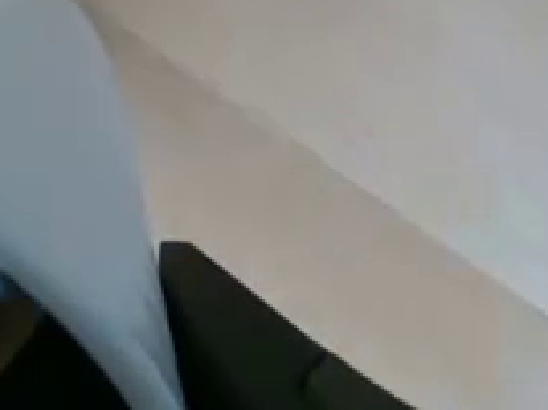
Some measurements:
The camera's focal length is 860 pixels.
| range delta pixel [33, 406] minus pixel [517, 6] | -135 millimeters |
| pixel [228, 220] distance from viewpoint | 214 millimeters |
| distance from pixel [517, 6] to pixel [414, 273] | 69 millimeters |
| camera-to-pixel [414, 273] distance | 228 millimeters |
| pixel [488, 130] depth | 212 millimeters |
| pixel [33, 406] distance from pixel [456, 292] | 179 millimeters |
